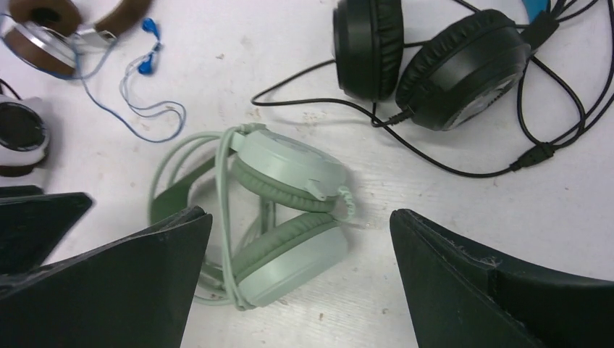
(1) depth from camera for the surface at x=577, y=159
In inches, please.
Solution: around 10.6in
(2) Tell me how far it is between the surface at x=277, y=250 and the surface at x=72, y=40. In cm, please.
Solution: around 45.7cm
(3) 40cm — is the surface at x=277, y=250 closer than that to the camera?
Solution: yes
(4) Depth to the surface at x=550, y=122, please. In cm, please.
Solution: around 27.9cm
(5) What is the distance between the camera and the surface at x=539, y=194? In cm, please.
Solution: around 27.3cm
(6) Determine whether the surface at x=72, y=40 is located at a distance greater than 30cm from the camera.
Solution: yes
